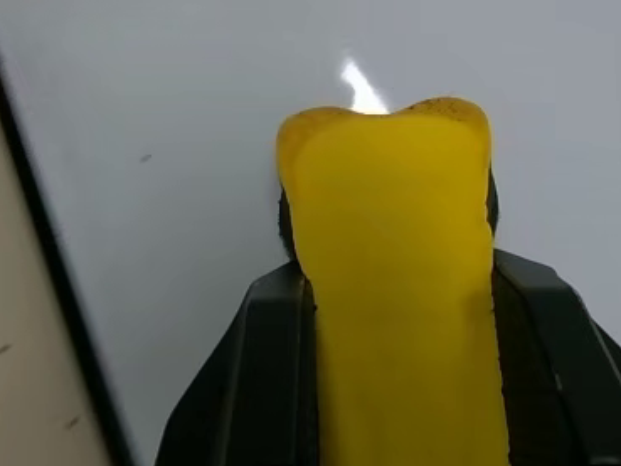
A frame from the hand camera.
Of pixel (339,182) and pixel (214,394), which has the smaller depth?
Answer:
pixel (214,394)
Of pixel (53,130) and pixel (451,268), which has the smaller depth?
Answer:
pixel (451,268)
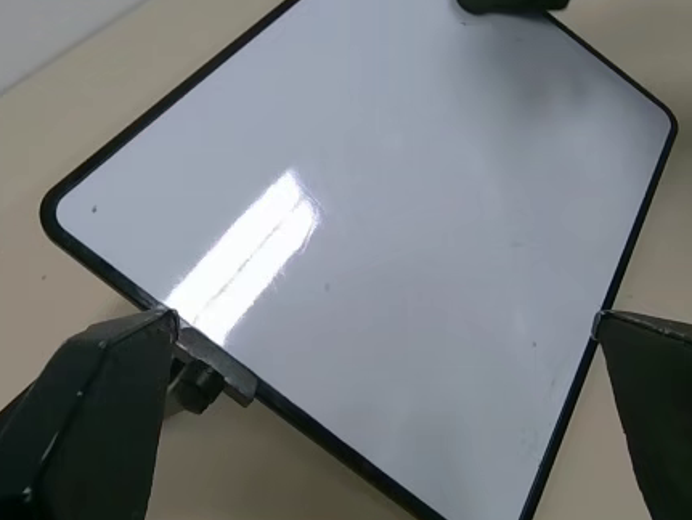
Of pixel (469,448) and pixel (154,427), which has the smaller depth?
Answer:
pixel (154,427)
